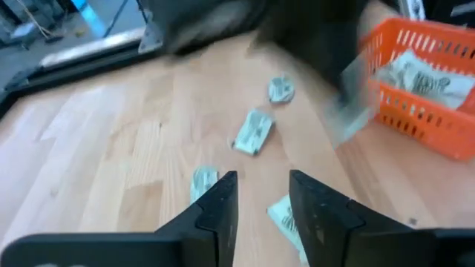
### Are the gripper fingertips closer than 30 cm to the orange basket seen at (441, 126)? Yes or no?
yes

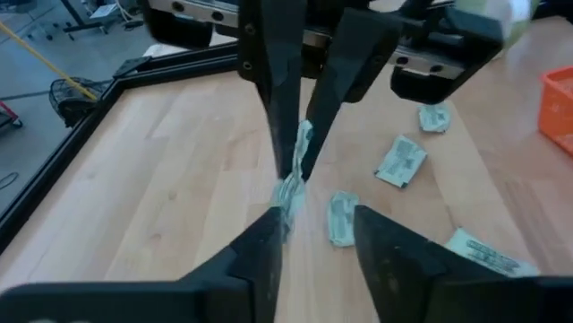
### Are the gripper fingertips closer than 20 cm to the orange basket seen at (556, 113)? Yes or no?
no

